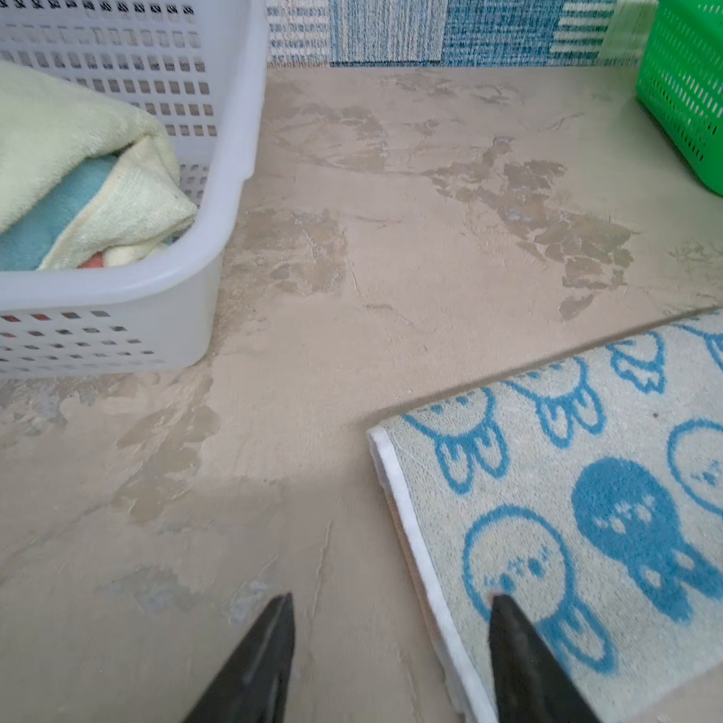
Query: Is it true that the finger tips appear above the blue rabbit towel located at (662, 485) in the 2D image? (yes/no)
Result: no
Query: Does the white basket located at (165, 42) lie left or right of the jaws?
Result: left
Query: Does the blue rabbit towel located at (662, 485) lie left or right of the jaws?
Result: right
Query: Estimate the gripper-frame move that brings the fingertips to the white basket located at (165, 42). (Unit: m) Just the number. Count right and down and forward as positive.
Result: (-0.155, -0.129, 0.289)
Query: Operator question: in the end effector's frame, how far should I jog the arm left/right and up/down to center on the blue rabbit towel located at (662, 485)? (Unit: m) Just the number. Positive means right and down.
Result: (0.140, 0.072)
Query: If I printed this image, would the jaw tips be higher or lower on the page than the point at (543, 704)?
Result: higher
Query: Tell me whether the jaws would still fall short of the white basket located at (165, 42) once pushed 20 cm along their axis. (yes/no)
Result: yes
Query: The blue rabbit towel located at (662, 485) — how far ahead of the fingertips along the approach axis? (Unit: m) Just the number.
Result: 0.096
